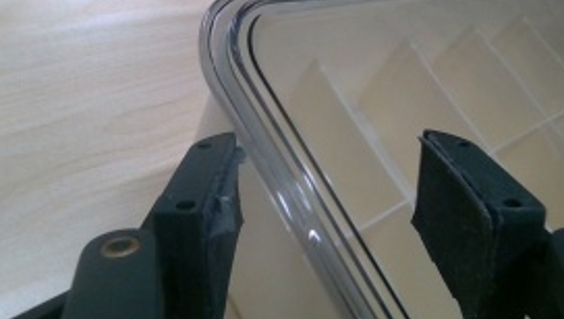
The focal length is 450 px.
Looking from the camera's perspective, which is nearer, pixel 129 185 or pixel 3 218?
pixel 3 218

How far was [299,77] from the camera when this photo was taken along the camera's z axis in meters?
0.17

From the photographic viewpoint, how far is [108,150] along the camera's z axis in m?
0.18

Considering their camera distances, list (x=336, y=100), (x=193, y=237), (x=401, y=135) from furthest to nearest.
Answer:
(x=401, y=135), (x=336, y=100), (x=193, y=237)

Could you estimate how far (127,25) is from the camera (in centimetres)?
20.7

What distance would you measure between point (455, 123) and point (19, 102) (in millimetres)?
177

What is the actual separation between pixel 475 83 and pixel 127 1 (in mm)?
184

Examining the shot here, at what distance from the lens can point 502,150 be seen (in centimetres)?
22.8

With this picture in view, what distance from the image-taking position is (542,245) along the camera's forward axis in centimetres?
7.0

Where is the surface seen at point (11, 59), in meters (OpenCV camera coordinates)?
(-0.107, -0.040, 0.177)

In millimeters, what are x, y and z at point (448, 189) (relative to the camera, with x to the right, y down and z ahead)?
(31, 6, 85)

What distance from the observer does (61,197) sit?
0.16 meters

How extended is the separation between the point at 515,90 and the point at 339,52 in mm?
112

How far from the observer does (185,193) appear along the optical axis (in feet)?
0.25

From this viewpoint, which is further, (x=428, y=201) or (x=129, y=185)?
(x=129, y=185)

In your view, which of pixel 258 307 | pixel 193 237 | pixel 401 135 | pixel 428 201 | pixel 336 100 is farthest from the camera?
pixel 401 135

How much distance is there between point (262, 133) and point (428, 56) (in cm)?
17.7

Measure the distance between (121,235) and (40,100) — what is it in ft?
0.42

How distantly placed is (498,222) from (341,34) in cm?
11.4

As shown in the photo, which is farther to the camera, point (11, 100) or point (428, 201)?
point (11, 100)

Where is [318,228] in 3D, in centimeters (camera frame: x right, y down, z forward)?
(0.8, 1.5, 9.6)

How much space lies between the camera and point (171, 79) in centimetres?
20.3

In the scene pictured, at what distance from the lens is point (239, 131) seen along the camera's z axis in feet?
0.30
